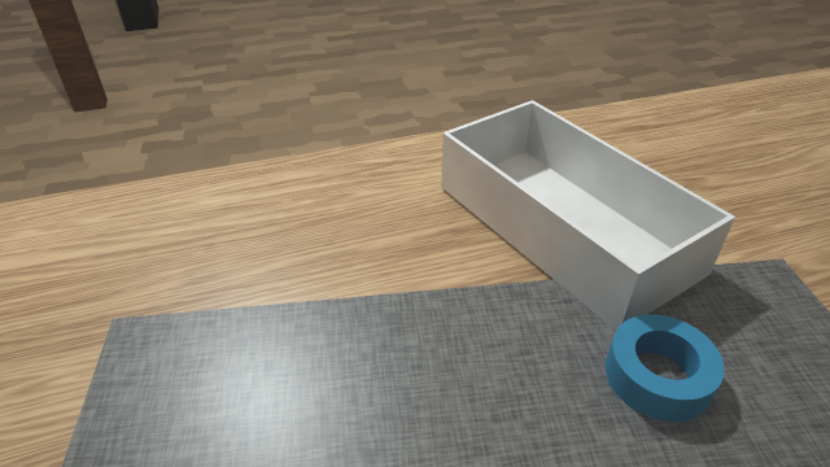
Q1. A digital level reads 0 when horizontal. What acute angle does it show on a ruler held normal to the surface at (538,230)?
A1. 0 degrees.

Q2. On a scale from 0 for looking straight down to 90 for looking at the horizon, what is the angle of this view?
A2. 50 degrees.

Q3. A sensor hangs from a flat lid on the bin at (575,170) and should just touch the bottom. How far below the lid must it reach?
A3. 4.4 centimeters.

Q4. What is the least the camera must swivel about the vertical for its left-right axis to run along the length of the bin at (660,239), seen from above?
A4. 56 degrees.

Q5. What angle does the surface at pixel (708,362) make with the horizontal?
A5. 0 degrees.

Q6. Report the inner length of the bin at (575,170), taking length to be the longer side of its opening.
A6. 16.8 centimeters.

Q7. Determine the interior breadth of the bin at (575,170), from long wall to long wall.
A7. 7.9 centimeters.

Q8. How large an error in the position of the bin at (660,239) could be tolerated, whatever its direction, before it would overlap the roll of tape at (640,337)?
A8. 0.6 centimeters.

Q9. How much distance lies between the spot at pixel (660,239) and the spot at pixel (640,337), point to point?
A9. 10.6 centimeters.

